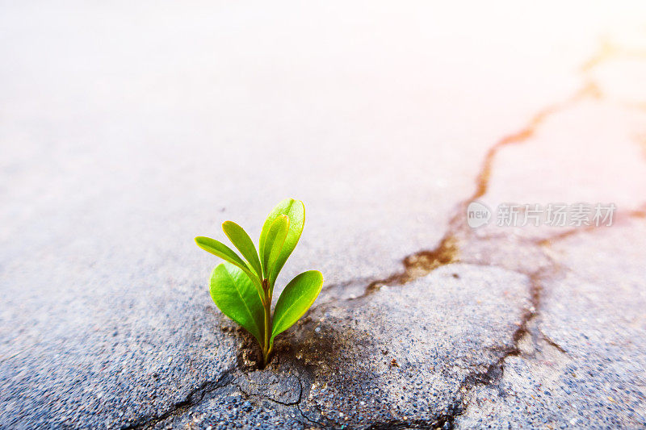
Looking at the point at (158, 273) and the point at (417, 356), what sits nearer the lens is the point at (417, 356).
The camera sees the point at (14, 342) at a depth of 17.3 centimeters.
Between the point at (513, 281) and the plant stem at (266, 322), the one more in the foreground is the plant stem at (266, 322).
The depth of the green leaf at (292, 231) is 15.2 centimeters.
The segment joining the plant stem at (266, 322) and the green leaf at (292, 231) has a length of 3.0 centimeters.
